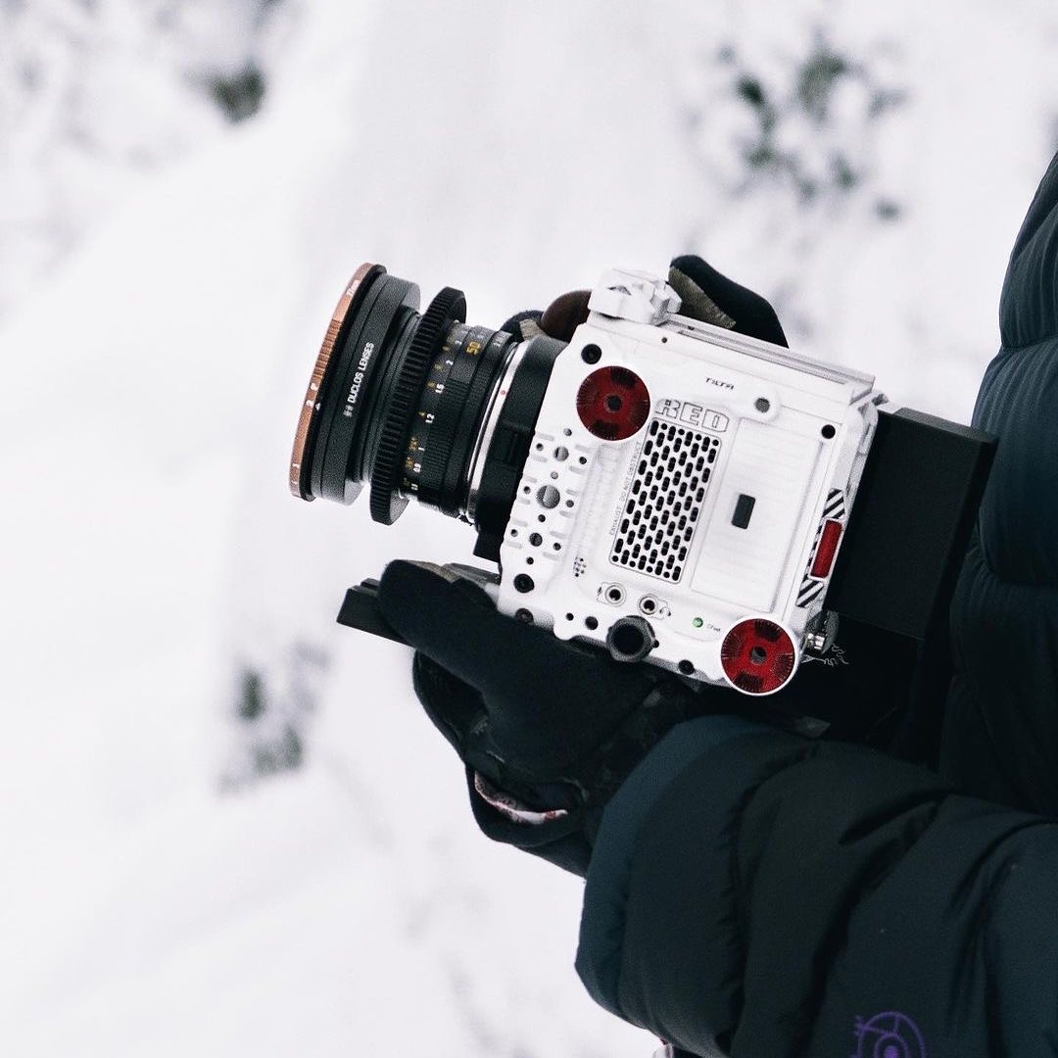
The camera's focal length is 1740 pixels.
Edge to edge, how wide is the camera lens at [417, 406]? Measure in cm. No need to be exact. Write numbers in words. Nine centimetres.
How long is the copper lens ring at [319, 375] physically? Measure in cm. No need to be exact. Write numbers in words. Nine centimetres.
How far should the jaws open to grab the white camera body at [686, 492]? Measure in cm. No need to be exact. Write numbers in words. Eleven centimetres.
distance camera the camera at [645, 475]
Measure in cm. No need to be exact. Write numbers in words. Fifty-eight centimetres.
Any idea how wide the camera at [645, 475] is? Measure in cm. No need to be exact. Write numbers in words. Twelve centimetres.
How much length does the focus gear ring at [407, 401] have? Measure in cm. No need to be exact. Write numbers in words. Nine centimetres.
